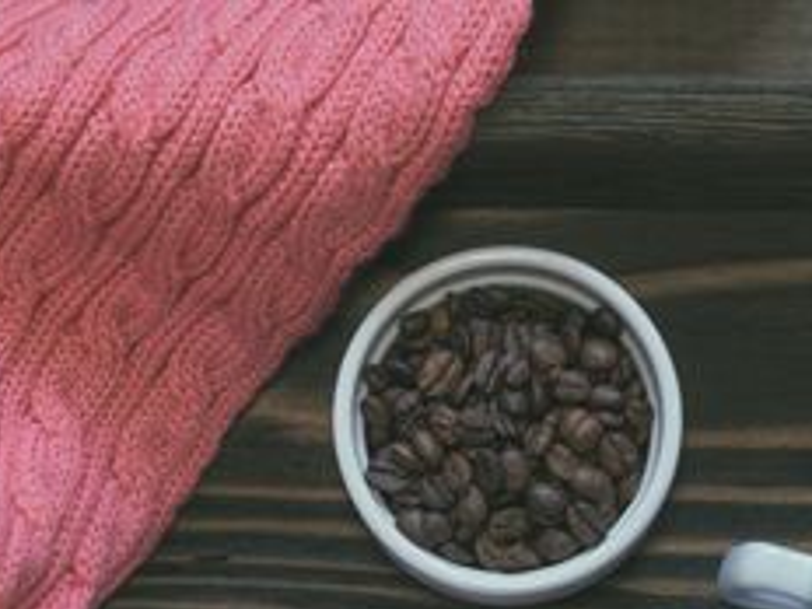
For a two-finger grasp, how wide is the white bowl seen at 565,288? 3.3 inches.
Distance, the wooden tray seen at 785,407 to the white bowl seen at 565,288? 2.5 inches.
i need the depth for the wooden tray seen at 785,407 35.6 inches.
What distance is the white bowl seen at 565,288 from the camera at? 35.3 inches.
